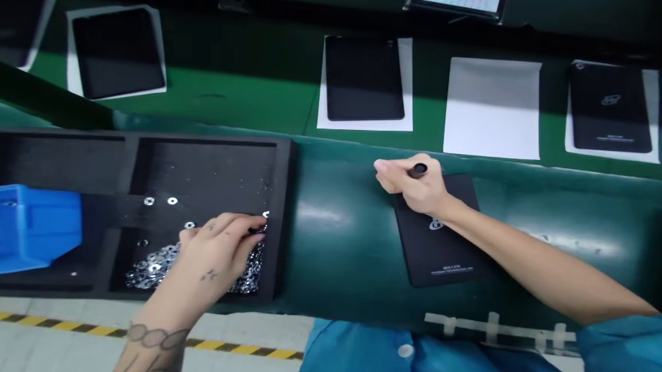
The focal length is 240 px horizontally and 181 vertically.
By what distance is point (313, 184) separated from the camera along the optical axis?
366mm

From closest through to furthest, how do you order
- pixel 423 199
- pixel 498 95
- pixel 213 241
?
pixel 423 199, pixel 213 241, pixel 498 95

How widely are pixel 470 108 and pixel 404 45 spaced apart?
187mm

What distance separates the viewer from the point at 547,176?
0.318m

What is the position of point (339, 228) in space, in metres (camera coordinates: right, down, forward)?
(0.013, 0.084, 0.347)

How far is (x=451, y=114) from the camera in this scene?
36.7 centimetres

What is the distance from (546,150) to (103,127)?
66.3 centimetres

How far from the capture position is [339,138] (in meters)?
0.375

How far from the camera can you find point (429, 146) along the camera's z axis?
35.6 centimetres

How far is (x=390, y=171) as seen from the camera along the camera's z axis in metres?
0.235

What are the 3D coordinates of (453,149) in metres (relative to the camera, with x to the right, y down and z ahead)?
(0.195, -0.078, 0.351)

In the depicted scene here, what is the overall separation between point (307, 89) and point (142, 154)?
289 mm

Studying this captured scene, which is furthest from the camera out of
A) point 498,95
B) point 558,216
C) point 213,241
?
point 498,95

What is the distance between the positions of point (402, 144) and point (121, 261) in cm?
46.3

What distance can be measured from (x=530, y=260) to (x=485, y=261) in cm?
8.8

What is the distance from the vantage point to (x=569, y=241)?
0.984 ft

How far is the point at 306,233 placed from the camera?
358mm

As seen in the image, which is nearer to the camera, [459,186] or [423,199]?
[423,199]

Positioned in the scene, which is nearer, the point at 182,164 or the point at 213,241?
the point at 213,241

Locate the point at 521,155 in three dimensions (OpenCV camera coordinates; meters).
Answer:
(0.302, -0.066, 0.333)

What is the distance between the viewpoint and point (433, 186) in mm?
244

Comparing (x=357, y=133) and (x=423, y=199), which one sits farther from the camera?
(x=357, y=133)

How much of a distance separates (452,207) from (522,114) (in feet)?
0.896
